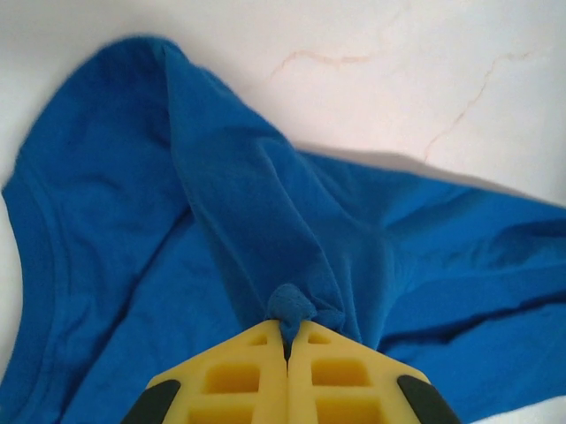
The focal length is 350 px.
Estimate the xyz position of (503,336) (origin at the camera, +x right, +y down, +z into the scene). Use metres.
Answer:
(0.249, 0.142, 0.389)

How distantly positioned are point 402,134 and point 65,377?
1.031 feet

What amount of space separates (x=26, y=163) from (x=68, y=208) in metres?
0.033

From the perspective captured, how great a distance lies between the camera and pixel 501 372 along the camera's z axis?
39.3 cm

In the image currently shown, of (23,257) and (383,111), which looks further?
(383,111)

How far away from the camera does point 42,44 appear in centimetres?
19.8

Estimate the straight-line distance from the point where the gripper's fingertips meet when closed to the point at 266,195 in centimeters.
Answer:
7.2

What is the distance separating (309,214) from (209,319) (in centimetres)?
10.4

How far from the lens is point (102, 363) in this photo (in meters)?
0.219

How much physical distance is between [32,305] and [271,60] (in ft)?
0.733

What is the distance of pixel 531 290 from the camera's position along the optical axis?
0.403 m

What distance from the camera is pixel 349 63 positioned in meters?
0.284

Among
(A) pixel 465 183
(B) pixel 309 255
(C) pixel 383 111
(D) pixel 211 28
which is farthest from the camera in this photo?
(A) pixel 465 183

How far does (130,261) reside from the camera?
0.222 m

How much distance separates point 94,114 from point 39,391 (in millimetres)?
171

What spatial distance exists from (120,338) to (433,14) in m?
0.370

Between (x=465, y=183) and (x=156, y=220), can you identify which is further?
(x=465, y=183)

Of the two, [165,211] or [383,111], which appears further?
[383,111]

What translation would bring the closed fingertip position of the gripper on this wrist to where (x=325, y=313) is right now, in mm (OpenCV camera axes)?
(13, -1, 24)

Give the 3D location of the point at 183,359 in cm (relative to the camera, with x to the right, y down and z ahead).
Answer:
(-7.0, 10.4, 24.2)

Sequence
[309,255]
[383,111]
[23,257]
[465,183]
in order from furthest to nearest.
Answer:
[465,183] > [383,111] > [23,257] > [309,255]

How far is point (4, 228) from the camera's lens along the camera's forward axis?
0.197m

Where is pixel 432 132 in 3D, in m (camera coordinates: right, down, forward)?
(0.140, -0.074, 0.327)

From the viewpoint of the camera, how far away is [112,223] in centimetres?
21.6

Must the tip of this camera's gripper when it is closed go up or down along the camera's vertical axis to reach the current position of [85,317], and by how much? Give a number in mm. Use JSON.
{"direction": "down", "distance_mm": 31}

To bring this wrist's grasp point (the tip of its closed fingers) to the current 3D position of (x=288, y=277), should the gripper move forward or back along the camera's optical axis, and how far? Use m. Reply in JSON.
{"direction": "forward", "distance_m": 0.036}

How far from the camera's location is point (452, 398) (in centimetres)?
36.1
